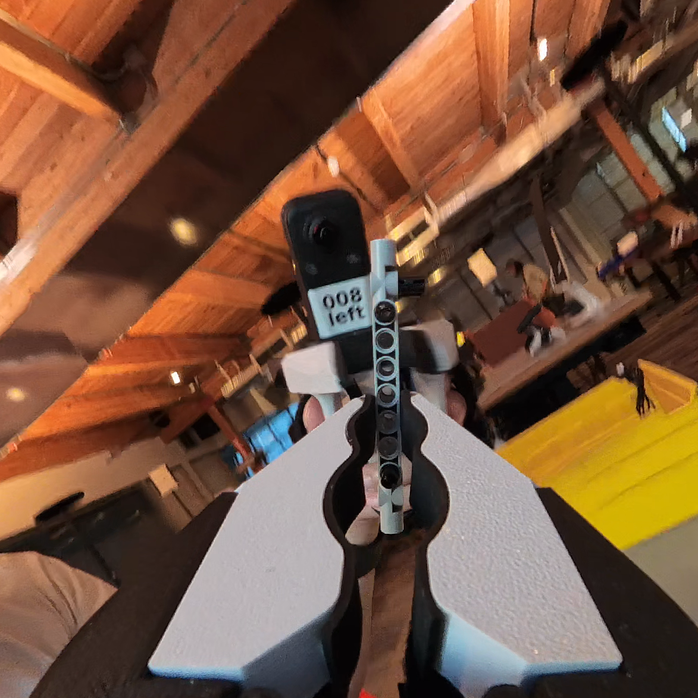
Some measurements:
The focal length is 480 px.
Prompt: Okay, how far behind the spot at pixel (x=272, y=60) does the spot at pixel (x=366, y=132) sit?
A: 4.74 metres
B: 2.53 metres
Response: B

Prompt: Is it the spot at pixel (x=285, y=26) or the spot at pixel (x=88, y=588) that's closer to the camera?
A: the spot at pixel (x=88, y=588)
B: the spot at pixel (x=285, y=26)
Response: A

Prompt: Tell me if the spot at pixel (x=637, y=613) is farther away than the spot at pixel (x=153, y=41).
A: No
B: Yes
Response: A

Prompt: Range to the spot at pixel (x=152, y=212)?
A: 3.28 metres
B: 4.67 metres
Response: A

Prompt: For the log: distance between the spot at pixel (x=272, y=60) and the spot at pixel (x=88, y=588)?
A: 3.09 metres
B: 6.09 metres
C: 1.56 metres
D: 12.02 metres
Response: A

